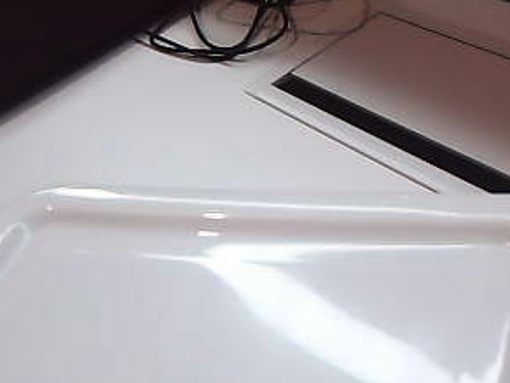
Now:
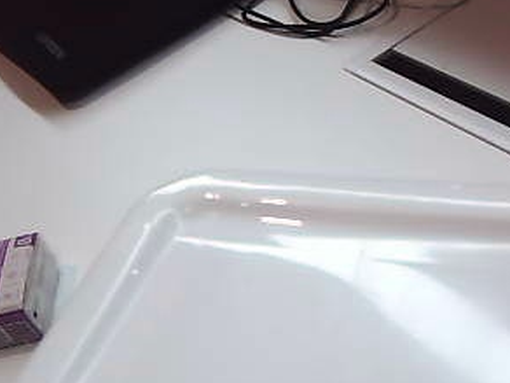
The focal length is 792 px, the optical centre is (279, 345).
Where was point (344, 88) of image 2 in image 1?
[246, 110]
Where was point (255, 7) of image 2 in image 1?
[163, 33]
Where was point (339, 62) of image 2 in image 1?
[242, 85]
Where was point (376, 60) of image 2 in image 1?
[276, 83]
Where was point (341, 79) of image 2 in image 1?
[243, 102]
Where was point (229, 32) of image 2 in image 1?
[138, 56]
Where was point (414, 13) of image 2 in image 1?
[313, 38]
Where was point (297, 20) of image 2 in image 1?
[202, 44]
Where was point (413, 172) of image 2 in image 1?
[307, 189]
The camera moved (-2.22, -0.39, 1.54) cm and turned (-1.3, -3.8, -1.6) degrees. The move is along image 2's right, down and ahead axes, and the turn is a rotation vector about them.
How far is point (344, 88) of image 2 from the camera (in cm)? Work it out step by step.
In image 1: (246, 110)
Lens distortion: small
Without the rotation = (246, 110) rotated by (1.3, 3.8, 1.6) degrees = (305, 90)
Shift in x = 305 - 344 = -39 px
Pixels from centre = 305 - 279 = 26 px
Depth = (focal length * move right - pixels from centre * move ahead) / shift = (792 * (-2.22) - 26 * 1.54) / (-39) = (-1758.24 - 40.04) / (-39) = -1798.28 / (-39) = 46.1 cm
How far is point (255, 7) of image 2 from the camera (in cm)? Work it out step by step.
In image 1: (163, 33)
Lens distortion: small
Without the rotation = (163, 33) rotated by (1.3, 3.8, 1.6) degrees = (224, 12)
Shift in x = 224 - 255 = -31 px
Pixels from centre = 224 - 279 = -55 px
Depth = (focal length * move right - pixels from centre * move ahead) / shift = (792 * (-2.22) - (-55) * 1.54) / (-31) = (-1758.24 - (-84.7)) / (-31) = -1673.54 / (-31) = 54.0 cm
